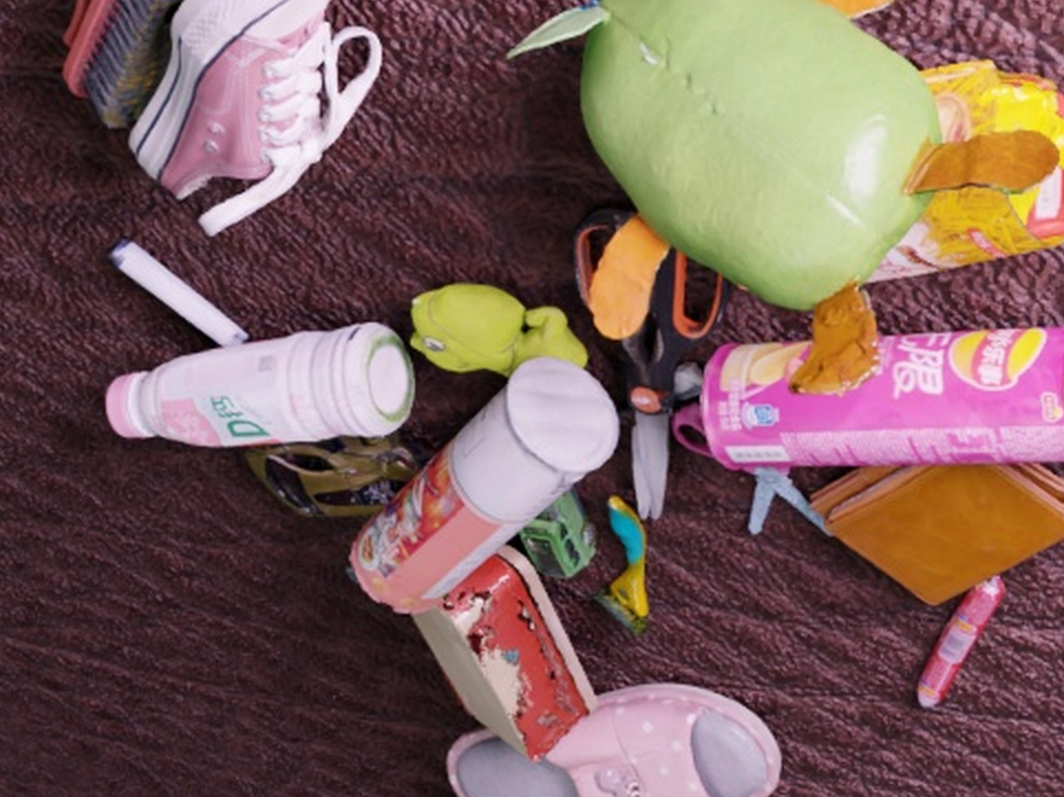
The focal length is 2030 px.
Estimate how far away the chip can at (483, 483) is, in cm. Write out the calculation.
Edges: (373, 600), (595, 378)
True size across the line of sight ≈ 18.6 cm
Apparent size = √((595 - 373)² + (600 - 378)²) = 314 px
Depth = focal length × true size / apparent size = 2030 × 18.6 / 314 = 120.2 cm
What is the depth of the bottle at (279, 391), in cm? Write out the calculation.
Edges: (105, 403), (414, 376)
True size across the line of sight ≈ 19.0 cm
Apparent size = √((414 - 105)² + (403 - 376)²) = 310 px
Depth = focal length × true size / apparent size = 2030 × 19.0 / 310 = 124.4 cm
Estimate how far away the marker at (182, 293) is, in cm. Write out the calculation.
Edges: (115, 245), (239, 344)
True size across the line of sight ≈ 9.9 cm
Apparent size = √((239 - 115)² + (344 - 245)²) = 159 px
Depth = focal length × true size / apparent size = 2030 × 9.9 / 159 = 126.4 cm
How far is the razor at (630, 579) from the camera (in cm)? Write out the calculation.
Edges: (623, 500), (623, 626)
True size across the line of sight ≈ 8.0 cm
Apparent size = 626 - 500 = 126 px
Depth = focal length × true size / apparent size = 2030 × 8.0 / 126 = 128.9 cm
